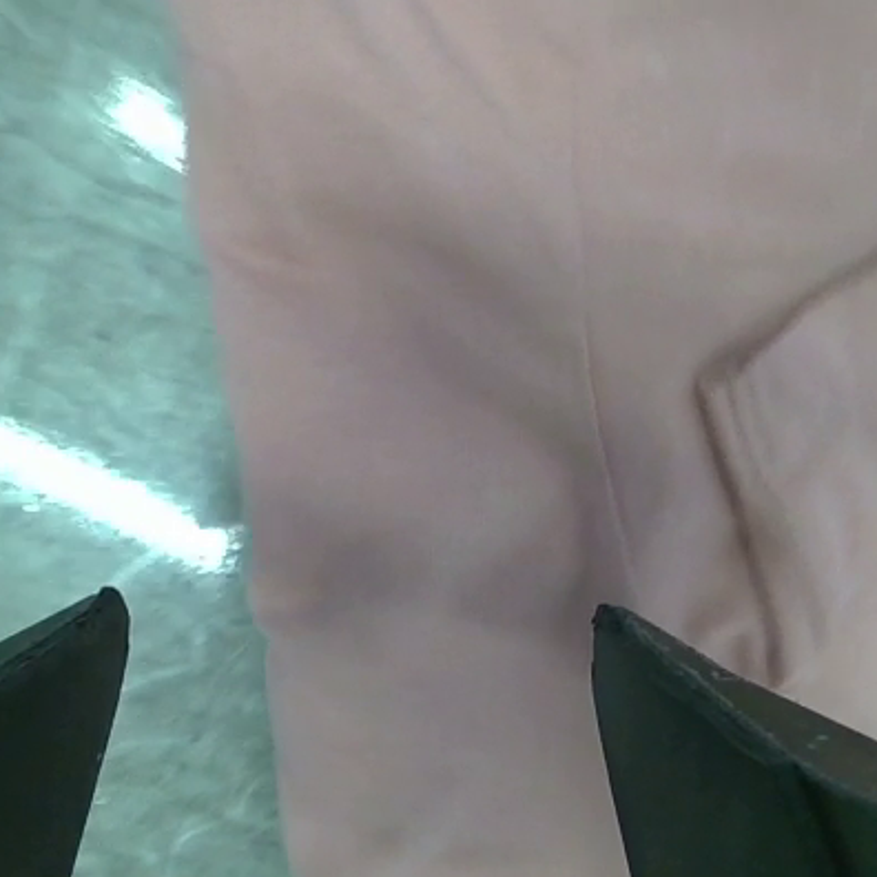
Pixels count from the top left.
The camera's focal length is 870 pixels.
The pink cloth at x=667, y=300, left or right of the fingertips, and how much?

Right: 2.9 inches

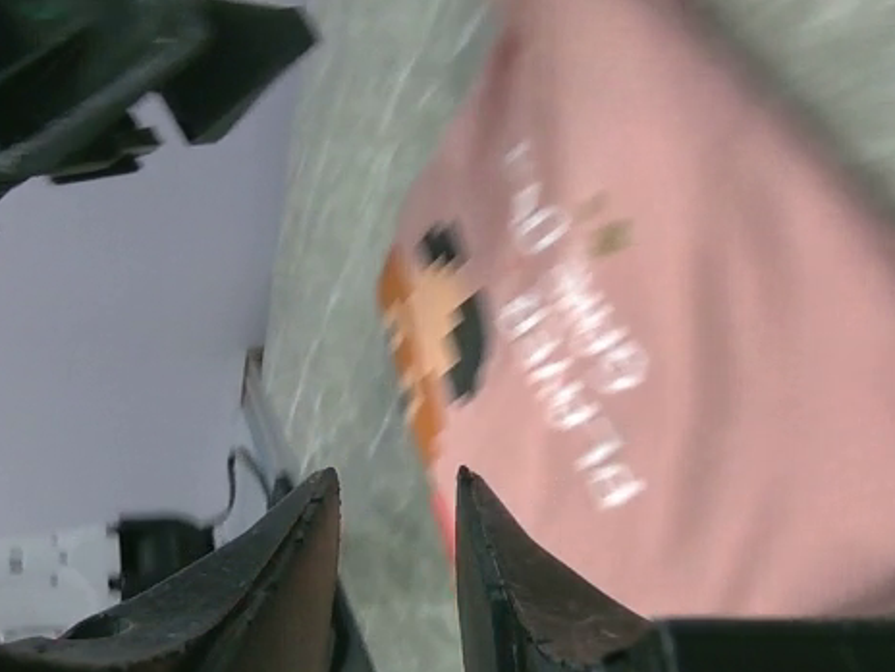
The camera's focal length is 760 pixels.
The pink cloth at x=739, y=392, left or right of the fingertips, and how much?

Right: 3.3 inches

